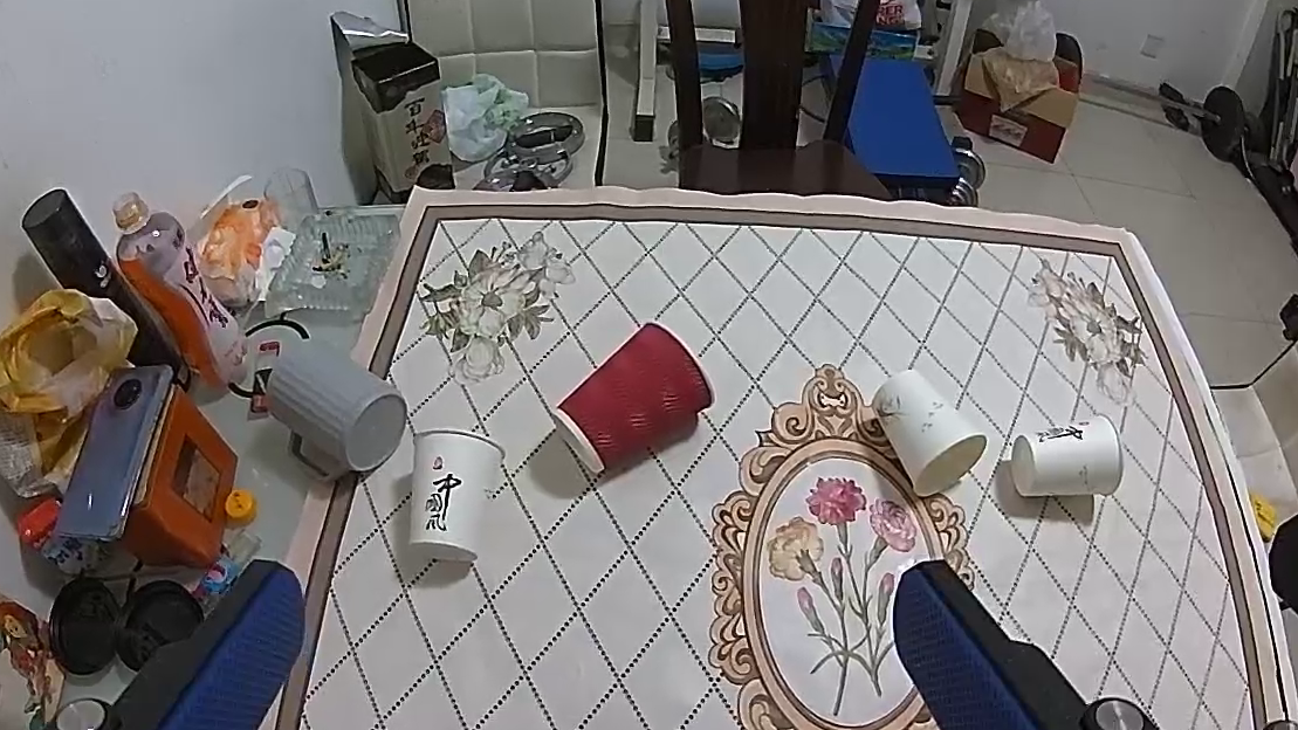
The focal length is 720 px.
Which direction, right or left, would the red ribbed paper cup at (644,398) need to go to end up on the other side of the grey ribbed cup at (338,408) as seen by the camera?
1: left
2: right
1: left
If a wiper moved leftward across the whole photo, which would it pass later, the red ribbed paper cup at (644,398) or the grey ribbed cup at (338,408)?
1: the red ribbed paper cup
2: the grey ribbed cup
2: the grey ribbed cup
